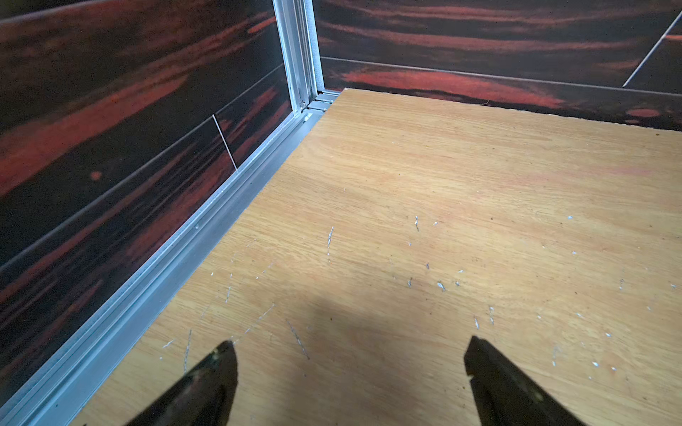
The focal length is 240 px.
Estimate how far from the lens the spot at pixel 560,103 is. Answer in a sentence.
The camera sees the spot at pixel 560,103 at a depth of 337 millimetres.

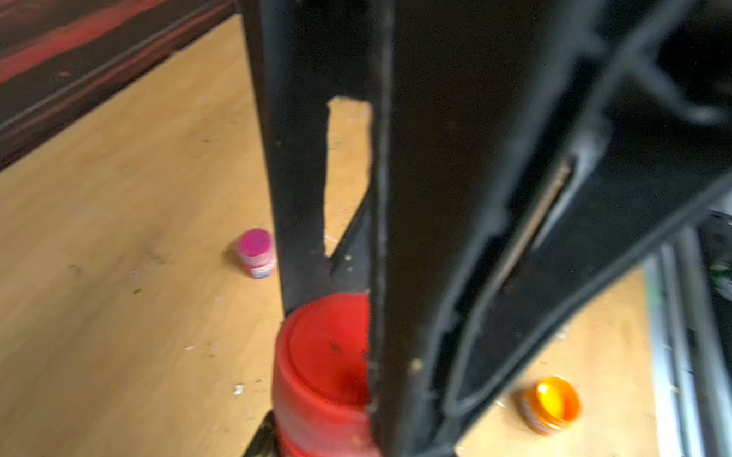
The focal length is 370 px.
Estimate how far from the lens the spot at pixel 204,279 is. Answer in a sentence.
The camera sees the spot at pixel 204,279 at a depth of 337 millimetres.

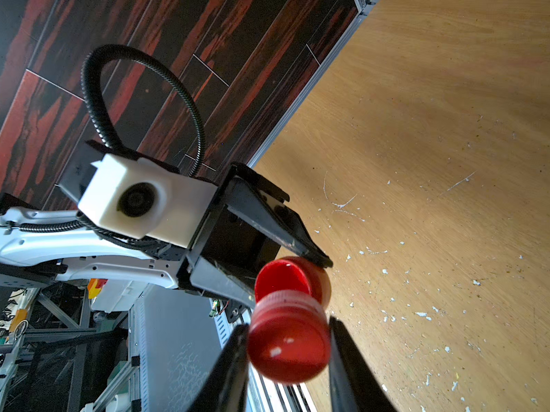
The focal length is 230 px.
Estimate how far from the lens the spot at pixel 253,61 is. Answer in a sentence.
The camera sees the spot at pixel 253,61 at a depth of 645 millimetres.

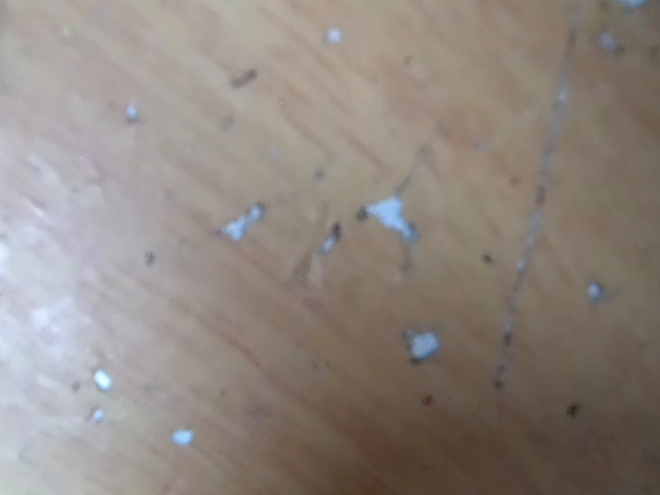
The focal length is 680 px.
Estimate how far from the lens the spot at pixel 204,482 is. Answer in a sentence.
The camera sees the spot at pixel 204,482 at a depth of 83 millimetres.

